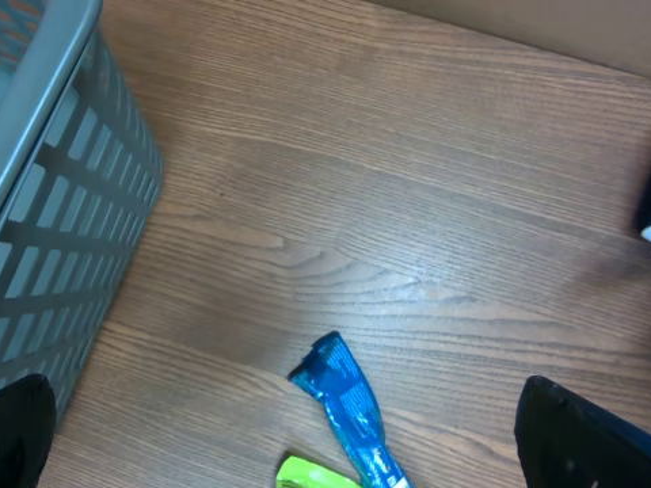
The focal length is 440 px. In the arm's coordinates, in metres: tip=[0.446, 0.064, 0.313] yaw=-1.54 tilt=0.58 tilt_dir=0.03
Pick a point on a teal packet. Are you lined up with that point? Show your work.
Teal packet: at (328, 377)
Spot straight below the gripper: (276, 321)
Error right in the image ≈ 0.046 m
Error up in the image ≈ -0.046 m
Image right, in the arm's axes = (cos(yaw), sin(yaw)) = (cos(-1.54), sin(-1.54)) = (0.031, -1.000)
Image up, in the arm's axes = (-sin(yaw), cos(yaw)) = (1.000, 0.031)
Move = error right × image right + error up × image up = 0.046 × (0.031, -1.000) + (-0.046) × (1.000, 0.031) = (-0.045, -0.047) m
Goal = tip + move = (0.446, 0.064) + (-0.045, -0.047) = (0.401, 0.017) m
Length of the move = √((-0.045)² + (-0.047)²) = 0.065 m
Lined up (within 0.02 m)? 0.065 ≥ 0.02, so no
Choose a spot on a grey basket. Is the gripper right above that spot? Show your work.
Grey basket: at (3, 163)
Spot straight below the gripper: (276, 321)
Error right in the image ≈ -0.094 m
Error up in the image ≈ 0.067 m
Image right, in the arm's axes = (cos(yaw), sin(yaw)) = (cos(-1.54), sin(-1.54)) = (0.031, -1.000)
Image up, in the arm's axes = (-sin(yaw), cos(yaw)) = (1.000, 0.031)
Move = error right × image right + error up × image up = -0.094 × (0.031, -1.000) + 0.067 × (1.000, 0.031) = (0.064, 0.096) m
Goal = tip + move = (0.446, 0.064) + (0.064, 0.096) = (0.510, 0.160) m
Length of the move = √(0.064² + 0.096²) = 0.115 m
Lined up (within 0.02 m)? 0.115 ≥ 0.02, so no
